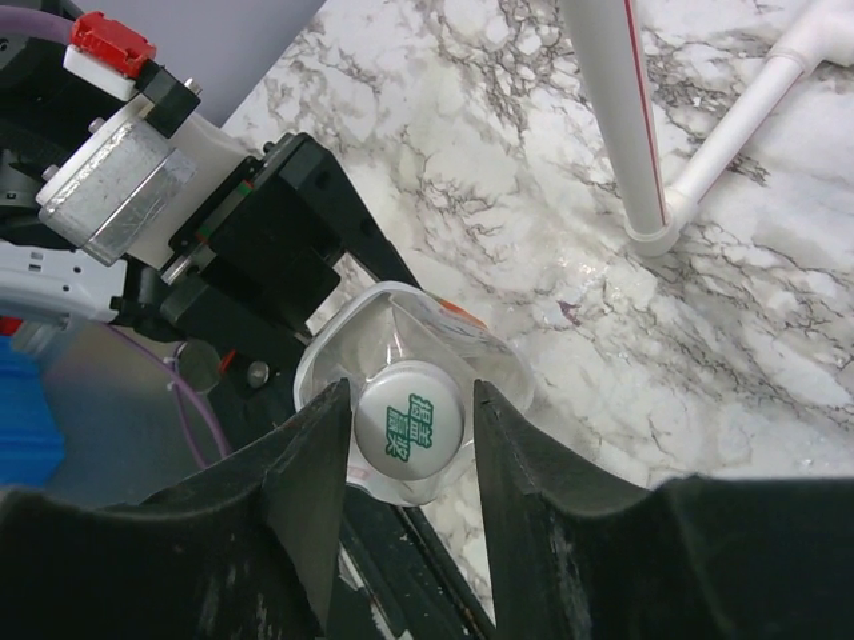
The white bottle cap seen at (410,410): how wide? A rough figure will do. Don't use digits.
three centimetres
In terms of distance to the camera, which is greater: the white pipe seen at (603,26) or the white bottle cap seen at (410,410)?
the white pipe
